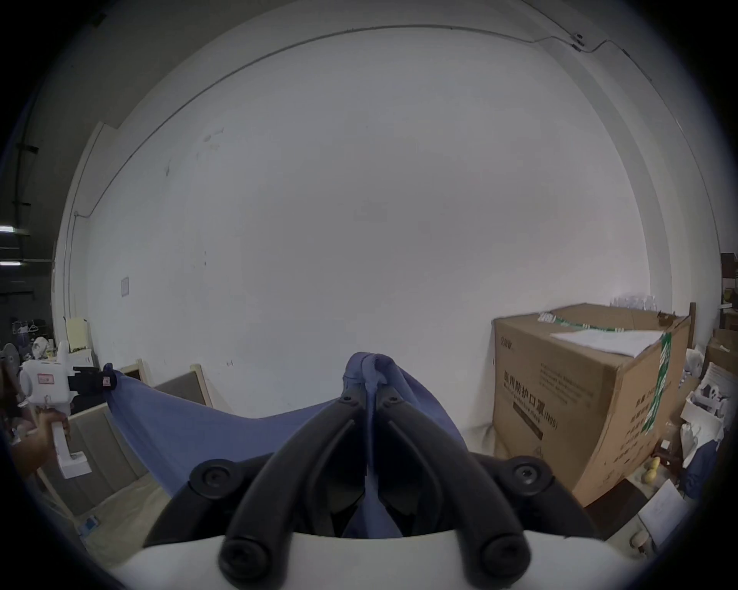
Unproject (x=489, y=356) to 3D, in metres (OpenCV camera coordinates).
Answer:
(0.502, 0.255, 0.803)

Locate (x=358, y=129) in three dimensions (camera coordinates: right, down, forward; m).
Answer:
(-0.046, -0.785, 0.843)

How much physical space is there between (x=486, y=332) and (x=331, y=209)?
82.1 cm

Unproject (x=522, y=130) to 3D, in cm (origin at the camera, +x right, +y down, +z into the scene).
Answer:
(78.2, -83.8, 71.4)

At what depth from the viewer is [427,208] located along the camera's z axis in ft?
2.676

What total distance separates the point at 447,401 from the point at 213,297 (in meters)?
1.245

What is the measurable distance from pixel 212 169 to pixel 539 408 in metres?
1.866

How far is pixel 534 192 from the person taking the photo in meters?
0.734

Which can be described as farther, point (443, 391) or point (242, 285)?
point (242, 285)

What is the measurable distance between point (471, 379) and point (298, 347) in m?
0.755

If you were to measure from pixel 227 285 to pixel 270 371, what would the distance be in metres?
0.474

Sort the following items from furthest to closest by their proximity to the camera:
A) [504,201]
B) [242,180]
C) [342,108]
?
1. [242,180]
2. [342,108]
3. [504,201]

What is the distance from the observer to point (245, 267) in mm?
932

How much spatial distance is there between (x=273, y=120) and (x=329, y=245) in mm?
874

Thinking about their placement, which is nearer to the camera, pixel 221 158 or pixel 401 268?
pixel 401 268

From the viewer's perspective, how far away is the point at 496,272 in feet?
2.578

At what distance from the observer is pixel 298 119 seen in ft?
2.897

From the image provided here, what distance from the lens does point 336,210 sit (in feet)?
2.843

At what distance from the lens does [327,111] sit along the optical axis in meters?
0.861

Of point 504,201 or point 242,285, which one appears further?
point 242,285

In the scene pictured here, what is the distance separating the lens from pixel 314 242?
0.882 meters

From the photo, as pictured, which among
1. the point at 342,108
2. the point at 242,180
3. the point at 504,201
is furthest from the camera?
the point at 242,180

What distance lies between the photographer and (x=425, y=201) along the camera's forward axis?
0.815 meters
